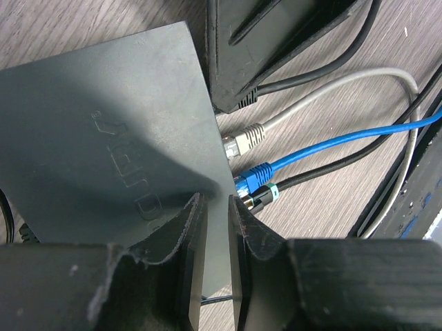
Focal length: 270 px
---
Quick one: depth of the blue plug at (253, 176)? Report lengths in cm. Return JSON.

{"estimate_cm": 16.5}

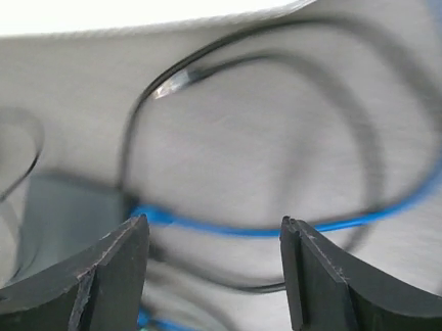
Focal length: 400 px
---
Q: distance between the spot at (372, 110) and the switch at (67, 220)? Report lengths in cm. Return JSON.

{"estimate_cm": 26.6}

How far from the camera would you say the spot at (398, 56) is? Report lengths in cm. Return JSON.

{"estimate_cm": 30.0}

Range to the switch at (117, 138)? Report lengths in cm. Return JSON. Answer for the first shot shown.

{"estimate_cm": 12.2}

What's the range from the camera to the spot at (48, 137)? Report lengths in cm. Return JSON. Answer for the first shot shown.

{"estimate_cm": 11.0}

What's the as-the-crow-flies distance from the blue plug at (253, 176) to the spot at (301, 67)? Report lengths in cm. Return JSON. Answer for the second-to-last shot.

{"estimate_cm": 9.0}

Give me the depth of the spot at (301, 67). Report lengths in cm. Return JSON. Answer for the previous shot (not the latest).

{"estimate_cm": 19.2}

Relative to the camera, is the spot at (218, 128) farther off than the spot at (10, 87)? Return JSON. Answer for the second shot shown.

{"estimate": false}

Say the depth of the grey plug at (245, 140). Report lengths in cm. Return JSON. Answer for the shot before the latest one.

{"estimate_cm": 15.6}

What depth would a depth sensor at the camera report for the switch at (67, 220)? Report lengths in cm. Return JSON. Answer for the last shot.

{"estimate_cm": 34.4}

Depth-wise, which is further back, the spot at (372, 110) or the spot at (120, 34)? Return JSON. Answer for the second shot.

{"estimate": "spot at (120, 34)"}

